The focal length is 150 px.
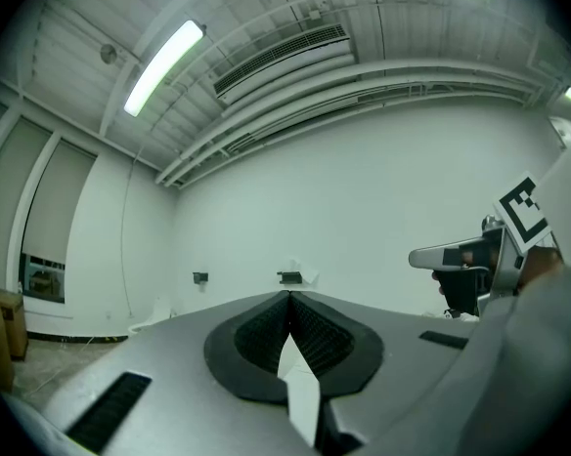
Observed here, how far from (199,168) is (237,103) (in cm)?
141.2

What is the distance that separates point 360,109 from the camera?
43.61 inches

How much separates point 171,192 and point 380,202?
3058 millimetres

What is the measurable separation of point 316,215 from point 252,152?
3.979 ft

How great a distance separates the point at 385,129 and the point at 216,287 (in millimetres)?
2335

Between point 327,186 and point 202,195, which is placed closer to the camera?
point 327,186

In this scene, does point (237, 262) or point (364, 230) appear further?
point (237, 262)

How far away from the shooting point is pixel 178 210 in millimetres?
2244

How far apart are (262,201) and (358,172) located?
92.9 cm

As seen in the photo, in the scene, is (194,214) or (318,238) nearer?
(318,238)

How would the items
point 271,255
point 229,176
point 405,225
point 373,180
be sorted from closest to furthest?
point 405,225, point 373,180, point 271,255, point 229,176

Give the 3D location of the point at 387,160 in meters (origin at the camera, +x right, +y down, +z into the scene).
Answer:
(0.847, -0.551, 1.006)

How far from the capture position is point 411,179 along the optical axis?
0.90 m

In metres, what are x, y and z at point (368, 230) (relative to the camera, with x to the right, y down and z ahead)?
(0.593, 0.026, 0.983)

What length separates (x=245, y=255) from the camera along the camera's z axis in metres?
1.40

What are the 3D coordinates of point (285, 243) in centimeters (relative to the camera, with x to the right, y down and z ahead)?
(0.4, 13.2, 124.3)

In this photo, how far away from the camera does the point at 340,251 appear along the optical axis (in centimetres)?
104.0

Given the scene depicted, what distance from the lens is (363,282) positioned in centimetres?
92.4

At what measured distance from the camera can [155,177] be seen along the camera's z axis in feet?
6.52

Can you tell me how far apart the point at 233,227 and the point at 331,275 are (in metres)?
1.10

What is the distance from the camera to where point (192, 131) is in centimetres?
159.7

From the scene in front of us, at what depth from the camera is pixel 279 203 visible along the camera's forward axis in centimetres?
136.6

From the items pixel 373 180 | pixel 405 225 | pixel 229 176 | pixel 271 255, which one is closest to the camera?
pixel 405 225
